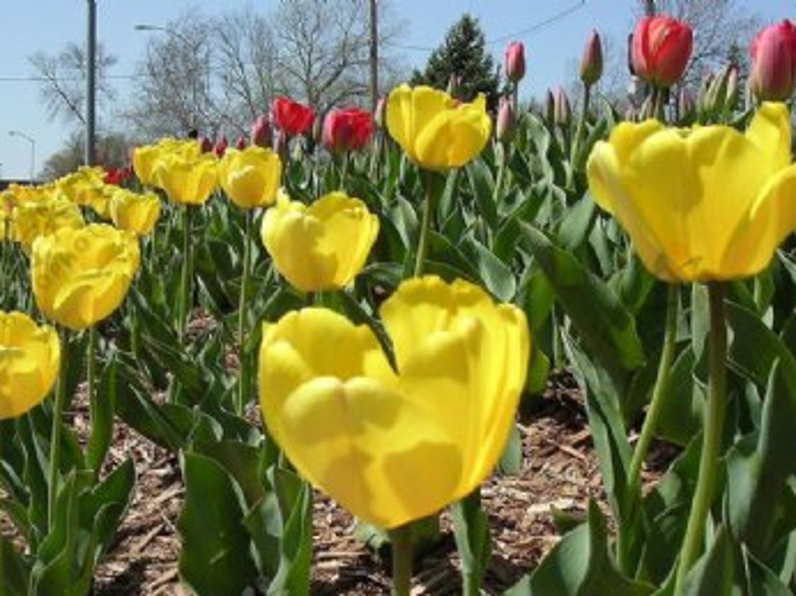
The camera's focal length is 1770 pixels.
Which is farther away in this picture, the surface at (419, 134) or the tulip stem at (709, 436)? Answer in a sentence.
Ranking the surface at (419, 134) and the tulip stem at (709, 436) by depth, the farther comes out as the surface at (419, 134).
I want to know how far the yellow tulip at (401, 406) is from the tulip stem at (709, 436). Answer in a sentence.
The distance from the yellow tulip at (401, 406) to the tulip stem at (709, 436) is 0.148 metres.
Camera-to-surface at (705, 192) range? Answer in a sentence.
The estimated depth of the surface at (705, 192) from the camera is 0.547 metres.
